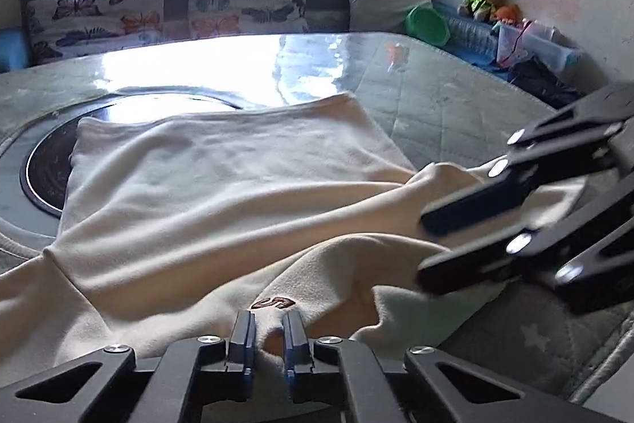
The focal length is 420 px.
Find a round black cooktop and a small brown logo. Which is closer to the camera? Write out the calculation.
Round black cooktop: pixel (45, 170), depth ≈ 33.4 cm
Small brown logo: pixel (266, 303), depth ≈ 17.8 cm
Compare the depths: 17.8 < 33.4
Answer: small brown logo
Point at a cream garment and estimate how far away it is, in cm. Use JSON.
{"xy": [191, 218], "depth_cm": 27.3}
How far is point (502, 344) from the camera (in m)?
0.206
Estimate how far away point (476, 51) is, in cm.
201.4
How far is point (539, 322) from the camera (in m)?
0.217
